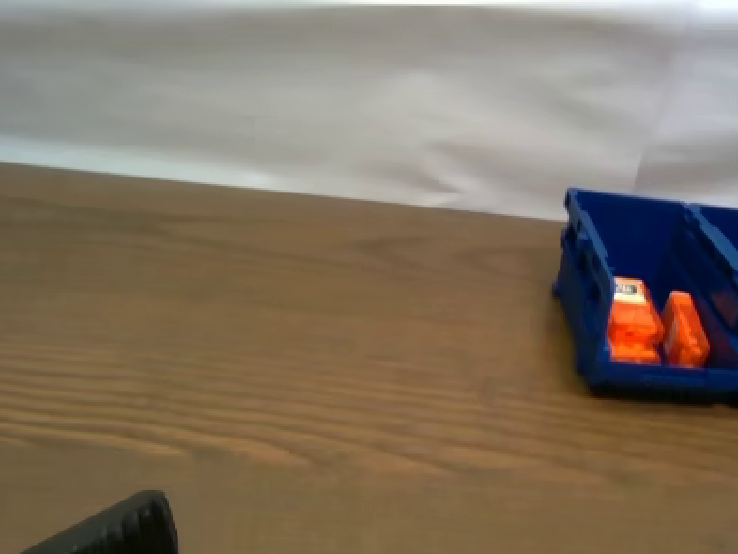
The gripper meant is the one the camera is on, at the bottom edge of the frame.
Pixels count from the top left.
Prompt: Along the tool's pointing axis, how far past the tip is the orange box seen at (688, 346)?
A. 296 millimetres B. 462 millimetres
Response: A

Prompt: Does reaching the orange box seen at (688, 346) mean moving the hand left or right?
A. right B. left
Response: A

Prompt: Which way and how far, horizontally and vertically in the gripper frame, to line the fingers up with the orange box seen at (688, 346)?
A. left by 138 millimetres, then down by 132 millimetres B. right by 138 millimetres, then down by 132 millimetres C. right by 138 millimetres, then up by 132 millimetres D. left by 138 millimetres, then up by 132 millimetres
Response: B

